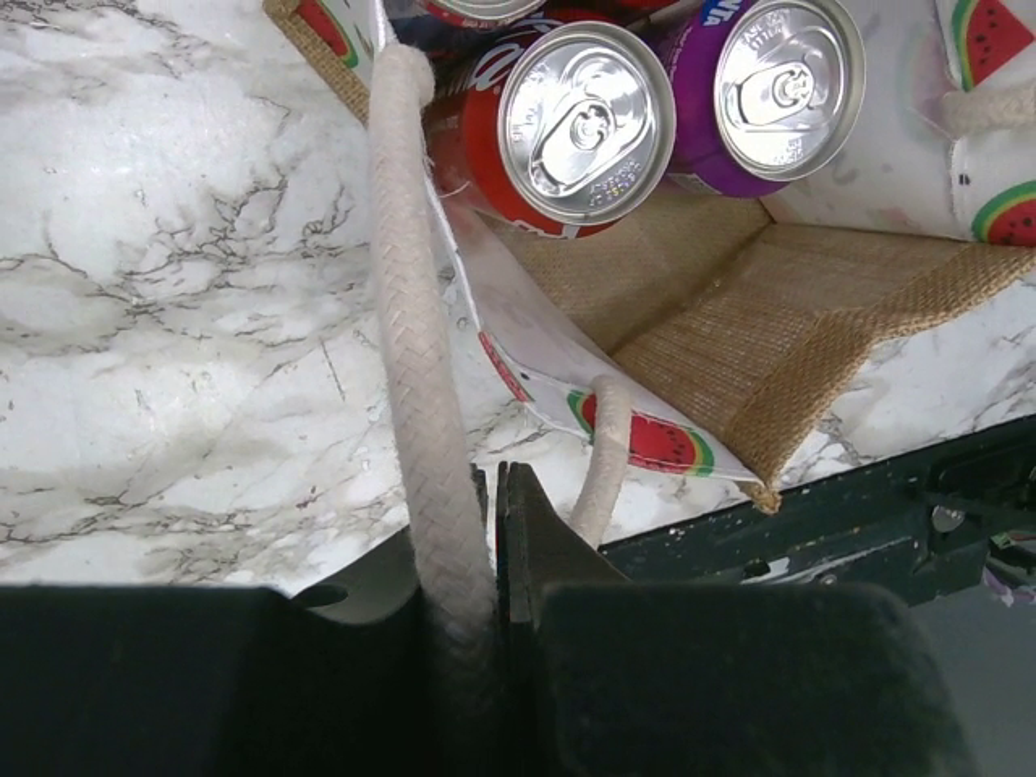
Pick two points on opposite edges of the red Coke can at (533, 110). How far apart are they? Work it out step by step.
Actual span ≈ 7.0 cm
Edge pixels: (449, 79), (667, 161)
Apparent span = √((667 − 449)² + (161 − 79)²) = 233 px
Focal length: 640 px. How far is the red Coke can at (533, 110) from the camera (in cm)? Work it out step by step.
Distance from the camera = focal length × actual span / apparent span = 640 × 7.0 / 233 = 19.2 cm
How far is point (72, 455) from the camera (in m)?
0.277
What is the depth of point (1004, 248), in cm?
19.5
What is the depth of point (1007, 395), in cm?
41.9
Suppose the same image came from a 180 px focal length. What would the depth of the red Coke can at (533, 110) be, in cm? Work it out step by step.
Distance from the camera = focal length × actual span / apparent span = 180 × 7.0 / 233 = 5.4 cm
